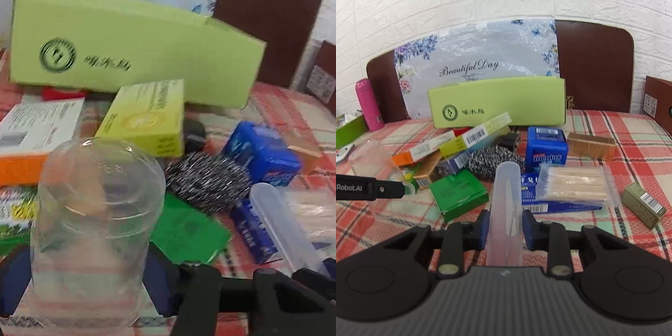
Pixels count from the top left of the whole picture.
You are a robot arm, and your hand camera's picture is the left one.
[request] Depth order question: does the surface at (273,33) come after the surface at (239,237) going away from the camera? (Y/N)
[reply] Y
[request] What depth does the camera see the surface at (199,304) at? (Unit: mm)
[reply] The surface at (199,304) has a depth from the camera of 82 millimetres.
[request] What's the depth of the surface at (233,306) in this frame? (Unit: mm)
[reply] The camera depth at the surface at (233,306) is 95 millimetres.
